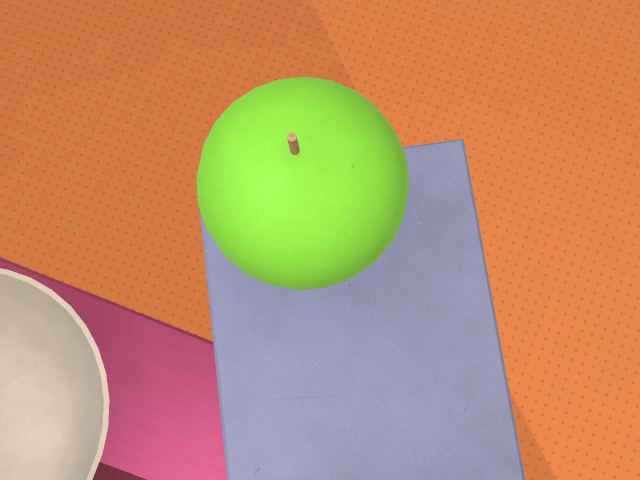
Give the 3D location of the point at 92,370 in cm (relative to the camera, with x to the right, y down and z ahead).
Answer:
(-12.4, 7.1, 51.2)

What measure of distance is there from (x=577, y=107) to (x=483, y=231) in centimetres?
25.8

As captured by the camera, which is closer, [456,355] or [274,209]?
[274,209]

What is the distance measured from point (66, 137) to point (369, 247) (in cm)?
136.6

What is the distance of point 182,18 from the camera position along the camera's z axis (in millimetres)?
1584

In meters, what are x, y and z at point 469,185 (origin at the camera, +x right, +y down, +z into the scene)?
(0.048, -0.017, 0.299)

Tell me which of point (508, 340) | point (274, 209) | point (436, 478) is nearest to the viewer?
point (274, 209)

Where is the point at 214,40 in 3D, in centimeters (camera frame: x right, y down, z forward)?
(-17.6, -33.4, 157.1)

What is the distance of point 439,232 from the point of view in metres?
0.295

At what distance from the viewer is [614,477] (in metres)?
1.359

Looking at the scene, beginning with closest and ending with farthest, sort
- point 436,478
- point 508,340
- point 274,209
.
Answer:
point 274,209, point 436,478, point 508,340

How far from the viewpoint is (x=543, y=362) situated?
1406 millimetres

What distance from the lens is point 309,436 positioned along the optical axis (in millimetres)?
282

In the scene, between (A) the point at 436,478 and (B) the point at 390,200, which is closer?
(B) the point at 390,200

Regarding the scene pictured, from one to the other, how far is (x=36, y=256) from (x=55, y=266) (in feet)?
0.118

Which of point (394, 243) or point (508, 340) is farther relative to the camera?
point (508, 340)

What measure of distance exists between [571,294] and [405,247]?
3.912 feet

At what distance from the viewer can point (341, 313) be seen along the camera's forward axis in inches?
11.44

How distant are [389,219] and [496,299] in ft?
3.964

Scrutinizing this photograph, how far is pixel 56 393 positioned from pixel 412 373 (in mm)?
315

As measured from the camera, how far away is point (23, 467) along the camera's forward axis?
1.740 ft

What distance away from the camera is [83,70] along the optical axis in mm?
1570

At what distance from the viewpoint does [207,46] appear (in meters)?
1.568
